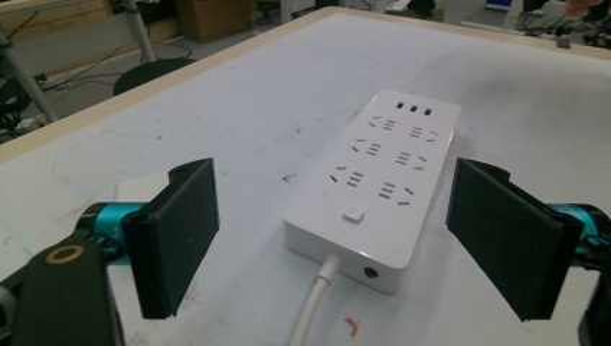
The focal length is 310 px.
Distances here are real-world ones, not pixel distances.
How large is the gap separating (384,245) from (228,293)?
0.342 ft

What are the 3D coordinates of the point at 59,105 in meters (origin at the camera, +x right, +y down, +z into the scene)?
(-1.347, -0.368, 1.698)

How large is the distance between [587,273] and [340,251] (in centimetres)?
16.9

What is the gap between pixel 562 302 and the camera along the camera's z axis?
195 millimetres

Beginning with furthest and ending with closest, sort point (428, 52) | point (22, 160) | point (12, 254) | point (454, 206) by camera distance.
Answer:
point (428, 52), point (22, 160), point (12, 254), point (454, 206)

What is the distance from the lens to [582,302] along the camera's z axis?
0.194 m

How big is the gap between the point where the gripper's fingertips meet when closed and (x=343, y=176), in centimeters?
12.7

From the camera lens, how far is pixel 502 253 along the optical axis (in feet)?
0.267

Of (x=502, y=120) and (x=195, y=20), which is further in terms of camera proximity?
(x=195, y=20)

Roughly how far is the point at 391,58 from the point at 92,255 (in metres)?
0.499

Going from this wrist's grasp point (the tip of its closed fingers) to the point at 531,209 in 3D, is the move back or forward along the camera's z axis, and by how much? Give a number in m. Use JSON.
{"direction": "back", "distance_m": 0.042}

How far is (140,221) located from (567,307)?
9.63 inches

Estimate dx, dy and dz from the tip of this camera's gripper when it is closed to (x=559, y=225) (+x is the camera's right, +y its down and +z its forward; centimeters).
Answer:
(4.3, 0.3, -4.9)

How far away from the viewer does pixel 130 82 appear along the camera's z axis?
0.954 m

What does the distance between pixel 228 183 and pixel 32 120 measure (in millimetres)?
1805

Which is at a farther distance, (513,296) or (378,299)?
(378,299)

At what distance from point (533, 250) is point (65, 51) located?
6.177 feet

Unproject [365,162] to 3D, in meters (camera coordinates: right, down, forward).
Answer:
(0.048, -0.009, 0.252)

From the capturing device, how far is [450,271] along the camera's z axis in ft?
0.692

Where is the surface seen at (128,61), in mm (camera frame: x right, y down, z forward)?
(-1203, -761, 2114)

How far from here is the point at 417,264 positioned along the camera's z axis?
0.708ft

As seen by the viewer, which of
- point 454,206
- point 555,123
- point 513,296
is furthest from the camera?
point 555,123

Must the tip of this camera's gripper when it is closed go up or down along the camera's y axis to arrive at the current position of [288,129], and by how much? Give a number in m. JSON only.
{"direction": "up", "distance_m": 0.056}

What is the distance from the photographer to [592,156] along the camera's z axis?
0.302 meters

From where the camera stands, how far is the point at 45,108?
141.2 centimetres

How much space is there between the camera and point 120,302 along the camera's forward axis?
19.8 cm
